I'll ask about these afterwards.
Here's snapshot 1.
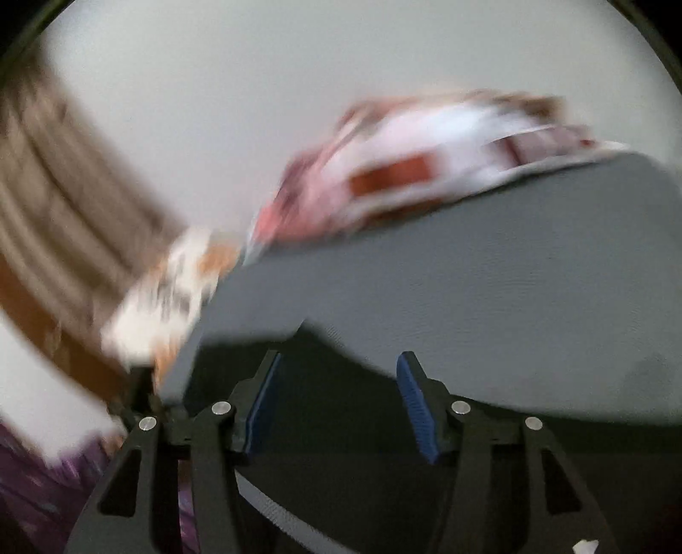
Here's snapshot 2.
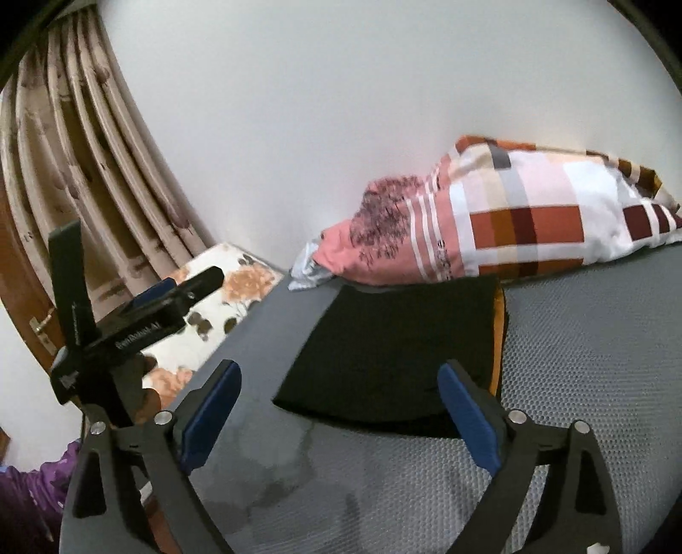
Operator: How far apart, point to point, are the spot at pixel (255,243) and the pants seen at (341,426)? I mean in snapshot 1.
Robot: A string stretched from the spot at pixel (255,243) to the pants seen at (341,426) would measure 0.518 metres.
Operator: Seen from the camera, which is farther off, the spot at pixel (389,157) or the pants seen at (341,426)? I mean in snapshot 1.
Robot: For the spot at pixel (389,157) versus the pants seen at (341,426), the deeper object is the spot at pixel (389,157).
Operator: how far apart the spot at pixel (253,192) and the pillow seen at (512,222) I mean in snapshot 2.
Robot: The actual distance between the spot at pixel (253,192) and the pillow seen at (512,222) is close to 0.675 metres.
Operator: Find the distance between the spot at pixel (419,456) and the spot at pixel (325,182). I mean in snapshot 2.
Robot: The distance from the spot at pixel (419,456) to the spot at pixel (325,182) is 0.571 metres.
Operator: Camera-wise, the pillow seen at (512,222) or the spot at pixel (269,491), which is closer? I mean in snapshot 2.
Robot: Looking at the pillow seen at (512,222) and the spot at pixel (269,491), the camera sits closer to the spot at pixel (269,491).
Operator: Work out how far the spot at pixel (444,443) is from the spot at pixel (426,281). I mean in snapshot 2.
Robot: The straight-line distance between the spot at pixel (444,443) and the spot at pixel (426,281) is 0.251 metres.
